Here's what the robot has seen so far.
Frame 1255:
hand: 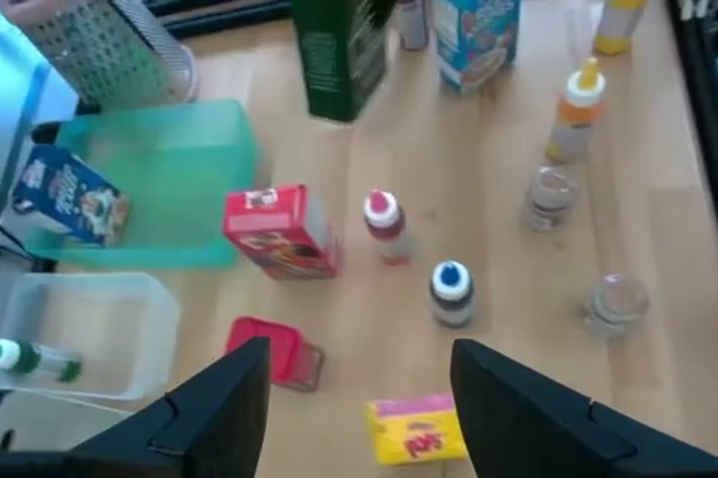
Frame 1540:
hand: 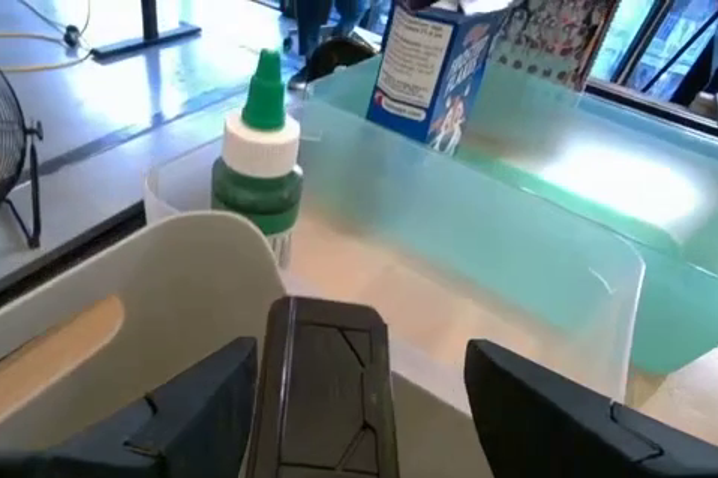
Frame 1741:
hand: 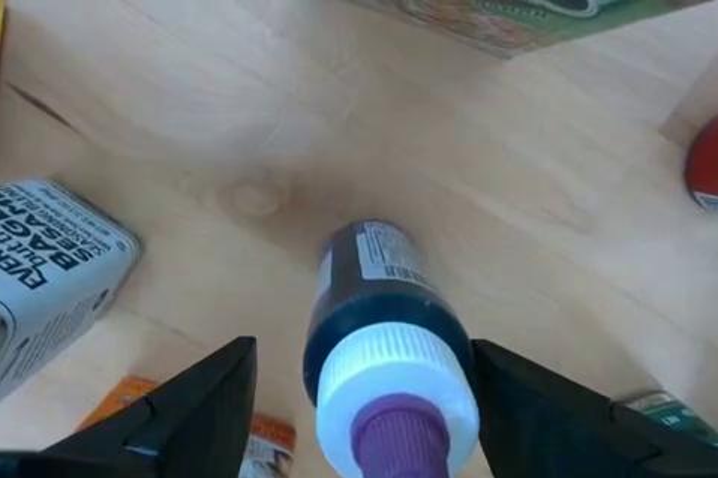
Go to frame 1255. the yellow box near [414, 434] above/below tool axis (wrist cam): Down 15 centimeters
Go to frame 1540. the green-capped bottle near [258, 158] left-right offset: Left 3 centimeters
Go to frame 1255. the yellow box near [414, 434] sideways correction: Right 5 centimeters
